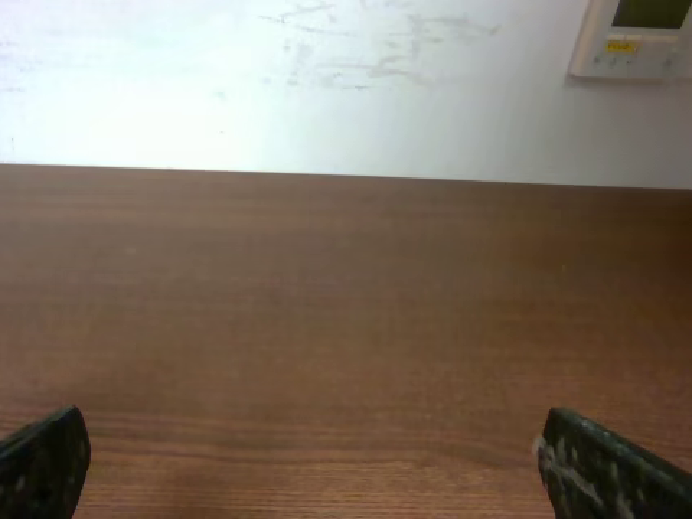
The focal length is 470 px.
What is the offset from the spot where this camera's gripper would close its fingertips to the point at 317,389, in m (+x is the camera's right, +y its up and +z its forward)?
(-0.013, -0.054, 0.222)

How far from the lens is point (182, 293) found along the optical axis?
39.0 cm

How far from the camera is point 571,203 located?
1.998 feet

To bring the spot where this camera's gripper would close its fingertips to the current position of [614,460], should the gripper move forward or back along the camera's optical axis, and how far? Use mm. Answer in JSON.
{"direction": "back", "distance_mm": 20}

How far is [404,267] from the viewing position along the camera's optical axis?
452 mm

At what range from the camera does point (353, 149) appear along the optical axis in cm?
61.1

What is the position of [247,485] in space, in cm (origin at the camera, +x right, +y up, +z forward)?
(-5.5, -12.5, 25.4)

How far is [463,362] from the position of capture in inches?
13.84

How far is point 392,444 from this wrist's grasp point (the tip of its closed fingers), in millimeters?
210

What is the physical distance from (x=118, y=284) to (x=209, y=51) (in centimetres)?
30.0

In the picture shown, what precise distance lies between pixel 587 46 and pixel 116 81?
55.9 cm

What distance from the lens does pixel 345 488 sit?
0.260 meters

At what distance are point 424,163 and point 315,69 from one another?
7.42 inches

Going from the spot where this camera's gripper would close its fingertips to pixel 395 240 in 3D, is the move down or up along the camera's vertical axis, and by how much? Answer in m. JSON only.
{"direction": "up", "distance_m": 0.055}

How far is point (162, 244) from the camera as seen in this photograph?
17.72 inches

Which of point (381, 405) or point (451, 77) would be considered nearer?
point (381, 405)

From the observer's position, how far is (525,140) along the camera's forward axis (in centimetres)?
62.6

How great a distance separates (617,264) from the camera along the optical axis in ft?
1.615

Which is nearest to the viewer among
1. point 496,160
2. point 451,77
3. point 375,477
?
point 375,477

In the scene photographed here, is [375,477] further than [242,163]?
No

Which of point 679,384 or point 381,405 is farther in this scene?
point 679,384

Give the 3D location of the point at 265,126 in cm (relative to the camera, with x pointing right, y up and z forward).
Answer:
(-10.2, 16.8, 58.5)

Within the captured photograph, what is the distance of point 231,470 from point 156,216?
0.318 meters

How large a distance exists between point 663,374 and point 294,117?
456 mm

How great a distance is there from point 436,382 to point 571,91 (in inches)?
17.72

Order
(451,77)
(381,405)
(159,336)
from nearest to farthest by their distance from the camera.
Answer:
(381,405), (159,336), (451,77)

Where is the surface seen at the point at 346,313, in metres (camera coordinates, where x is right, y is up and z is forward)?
(0.000, -0.045, 0.388)
